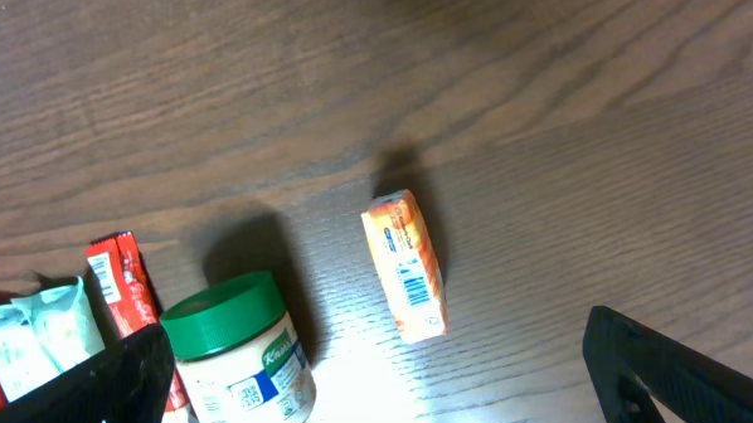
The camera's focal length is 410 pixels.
Were the photo reflected across its vertical midline, where would the jar end up, left or right?
right
If the photo were read like a map with north at the top, which of the jar or the slim red stick packet near <112, 253> would be further north?
the slim red stick packet
If this photo were flipped top-to-bottom, would the slim red stick packet near <112, 253> be to the left or right of the jar?
left
If the robot kept only the right half of the image, would the slim red stick packet near <112, 253> still be visible?
no
If this photo were flipped upside down, would the jar appear below the slim red stick packet near <112, 253>?
no
